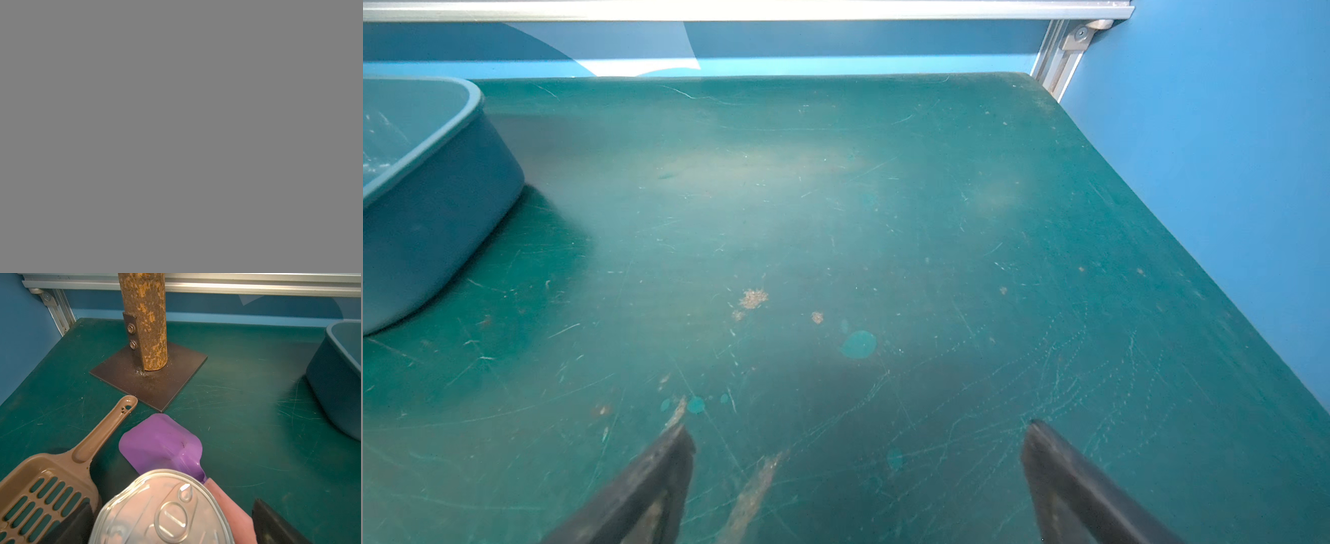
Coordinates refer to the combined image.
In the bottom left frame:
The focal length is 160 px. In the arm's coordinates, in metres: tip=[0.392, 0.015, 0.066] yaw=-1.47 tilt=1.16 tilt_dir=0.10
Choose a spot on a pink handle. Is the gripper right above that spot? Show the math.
Pink handle: at (230, 505)
Spot straight below the gripper: (170, 517)
Error right in the image ≈ 0.043 m
Error up in the image ≈ 0.003 m
Image right, in the arm's axes = (cos(yaw), sin(yaw)) = (cos(-1.47), sin(-1.47)) = (0.101, -0.995)
Image up, in the arm's axes = (-sin(yaw), cos(yaw)) = (0.995, 0.101)
Move = error right * image right + error up * image up = 0.043 * (0.101, -0.995) + 0.003 * (0.995, 0.101) = (0.007, -0.042) m
Target = tip + move = (0.392, 0.015) + (0.007, -0.042) = (0.399, -0.027) m
Distance to move = sqrt(0.007^2 + (-0.042)^2) = 0.043 m
Lined up (within 0.02 m)? 0.043 >= 0.02, so no
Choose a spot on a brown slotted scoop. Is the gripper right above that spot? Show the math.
Brown slotted scoop: at (44, 480)
Spot straight below the gripper: (170, 517)
Error right in the image ≈ -0.121 m
Error up in the image ≈ 0.026 m
Image right, in the arm's axes = (cos(yaw), sin(yaw)) = (cos(-1.47), sin(-1.47)) = (0.101, -0.995)
Image up, in the arm's axes = (-sin(yaw), cos(yaw)) = (0.995, 0.101)
Move = error right * image right + error up * image up = -0.121 * (0.101, -0.995) + 0.026 * (0.995, 0.101) = (0.014, 0.123) m
Target = tip + move = (0.392, 0.015) + (0.014, 0.123) = (0.406, 0.138) m
Distance to move = sqrt(0.014^2 + 0.123^2) = 0.124 m
Lined up (within 0.02 m)? 0.124 >= 0.02, so no
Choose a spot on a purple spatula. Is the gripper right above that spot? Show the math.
Purple spatula: at (160, 442)
Spot straight below the gripper: (170, 517)
Error right in the image ≈ -0.011 m
Error up in the image ≈ 0.053 m
Image right, in the arm's axes = (cos(yaw), sin(yaw)) = (cos(-1.47), sin(-1.47)) = (0.101, -0.995)
Image up, in the arm's axes = (-sin(yaw), cos(yaw)) = (0.995, 0.101)
Move = error right * image right + error up * image up = -0.011 * (0.101, -0.995) + 0.053 * (0.995, 0.101) = (0.052, 0.016) m
Target = tip + move = (0.392, 0.015) + (0.052, 0.016) = (0.444, 0.031) m
Distance to move = sqrt(0.052^2 + 0.016^2) = 0.054 m
Lined up (within 0.02 m)? 0.054 >= 0.02, so no
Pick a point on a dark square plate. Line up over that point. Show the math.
Dark square plate: at (151, 376)
Spot straight below the gripper: (170, 517)
Error right in the image ≈ -0.031 m
Error up in the image ≈ 0.169 m
Image right, in the arm's axes = (cos(yaw), sin(yaw)) = (cos(-1.47), sin(-1.47)) = (0.101, -0.995)
Image up, in the arm's axes = (-sin(yaw), cos(yaw)) = (0.995, 0.101)
Move = error right * image right + error up * image up = -0.031 * (0.101, -0.995) + 0.169 * (0.995, 0.101) = (0.165, 0.048) m
Target = tip + move = (0.392, 0.015) + (0.165, 0.048) = (0.557, 0.063) m
Distance to move = sqrt(0.165^2 + 0.048^2) = 0.172 m
Lined up to begin with (within 0.02 m)? 0.172 >= 0.02, so no
